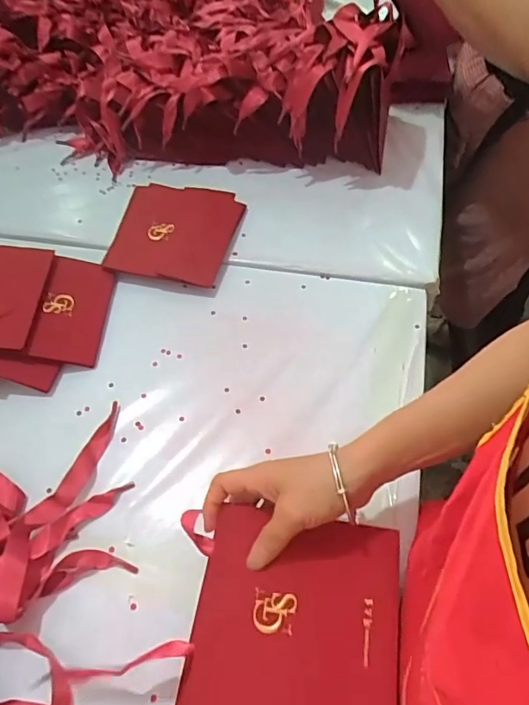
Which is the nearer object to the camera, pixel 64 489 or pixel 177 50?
pixel 64 489

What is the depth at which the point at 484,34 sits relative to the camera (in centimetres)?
50.6

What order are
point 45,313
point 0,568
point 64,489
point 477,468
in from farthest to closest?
1. point 45,313
2. point 64,489
3. point 0,568
4. point 477,468

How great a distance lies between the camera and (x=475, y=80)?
29.67 inches

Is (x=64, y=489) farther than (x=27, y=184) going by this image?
No

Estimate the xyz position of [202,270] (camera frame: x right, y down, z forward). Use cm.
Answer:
(-7.5, -9.8, 59.4)

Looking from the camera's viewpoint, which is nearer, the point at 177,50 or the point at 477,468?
the point at 477,468

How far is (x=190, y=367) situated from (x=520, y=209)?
579 millimetres

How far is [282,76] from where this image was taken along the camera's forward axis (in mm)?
623

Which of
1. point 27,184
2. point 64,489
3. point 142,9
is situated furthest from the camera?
point 142,9

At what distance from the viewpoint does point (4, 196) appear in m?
0.69

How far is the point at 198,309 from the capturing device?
0.58m

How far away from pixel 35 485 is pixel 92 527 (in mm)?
75

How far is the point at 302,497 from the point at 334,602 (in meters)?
0.08

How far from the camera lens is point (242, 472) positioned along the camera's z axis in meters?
0.37

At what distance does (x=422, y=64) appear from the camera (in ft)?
2.47

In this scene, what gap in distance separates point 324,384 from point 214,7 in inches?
24.10

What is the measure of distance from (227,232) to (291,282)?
0.373ft

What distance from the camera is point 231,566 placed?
0.37m

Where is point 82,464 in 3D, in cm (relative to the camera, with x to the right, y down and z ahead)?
(-17.6, 10.8, 47.9)

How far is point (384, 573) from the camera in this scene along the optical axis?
36.6cm

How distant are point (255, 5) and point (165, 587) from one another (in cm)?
79.4

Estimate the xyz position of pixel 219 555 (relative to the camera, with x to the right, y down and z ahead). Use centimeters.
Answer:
(-3.4, 15.2, 37.2)
